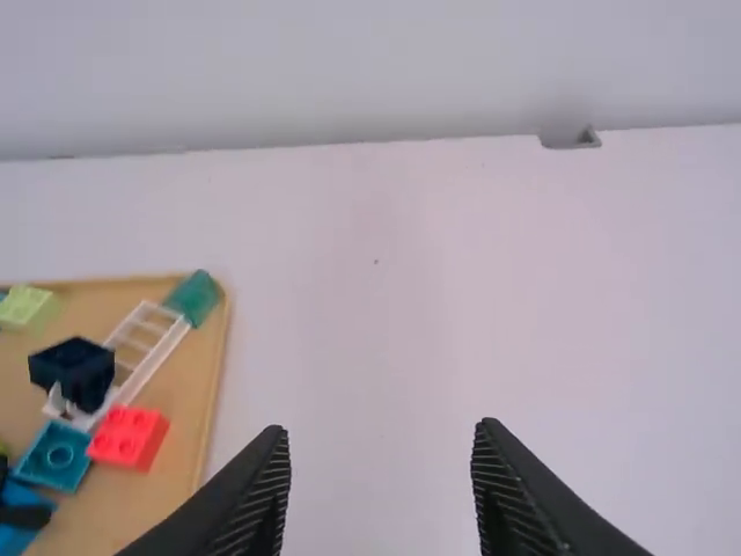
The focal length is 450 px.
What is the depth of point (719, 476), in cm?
27.4
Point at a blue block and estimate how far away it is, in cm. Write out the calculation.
Position in the image: (54, 463)
Edge pixels: (32, 448), (86, 471)
Size in pixels = √((86 − 32)² + (471 − 448)²) = 59 px
True size ≈ 3.2 cm
Depth = focal length × true size ÷ size in pixels = 450 × 3.2 ÷ 59 = 24.4 cm
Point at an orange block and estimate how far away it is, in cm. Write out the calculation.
Position in the image: (127, 440)
Edge pixels: (101, 424), (158, 450)
Size in pixels = √((158 − 101)² + (450 − 424)²) = 63 px
True size ≈ 3.7 cm
Depth = focal length × true size ÷ size in pixels = 450 × 3.7 ÷ 63 = 26.4 cm
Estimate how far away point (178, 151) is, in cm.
52.0
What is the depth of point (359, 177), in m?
0.464
